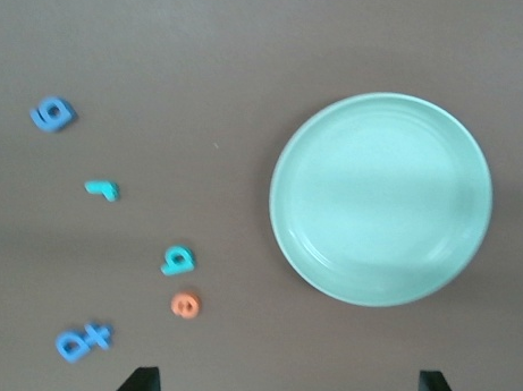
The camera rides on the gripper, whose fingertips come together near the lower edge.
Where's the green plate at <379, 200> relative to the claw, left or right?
right
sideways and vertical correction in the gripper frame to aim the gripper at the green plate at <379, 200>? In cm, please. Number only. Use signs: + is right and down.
(6.7, -5.0)
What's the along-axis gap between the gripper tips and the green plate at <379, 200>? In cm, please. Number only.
25.8
